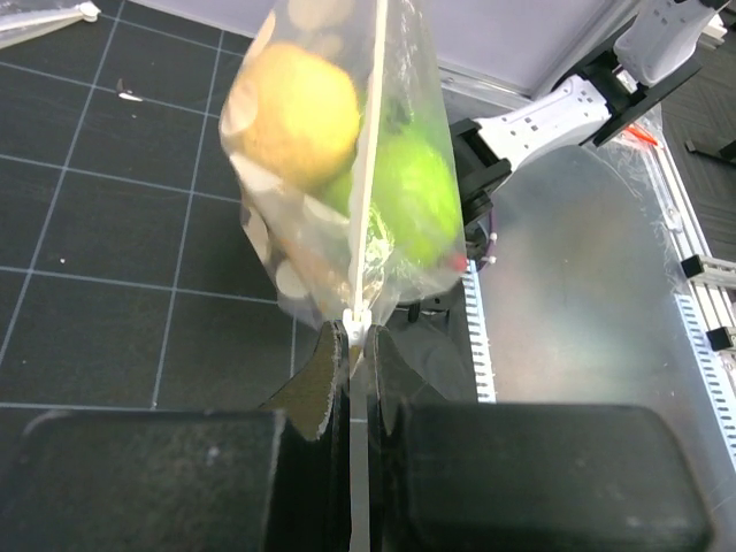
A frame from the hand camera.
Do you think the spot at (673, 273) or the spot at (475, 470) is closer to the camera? the spot at (475, 470)
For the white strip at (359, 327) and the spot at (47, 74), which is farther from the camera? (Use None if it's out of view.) the spot at (47, 74)
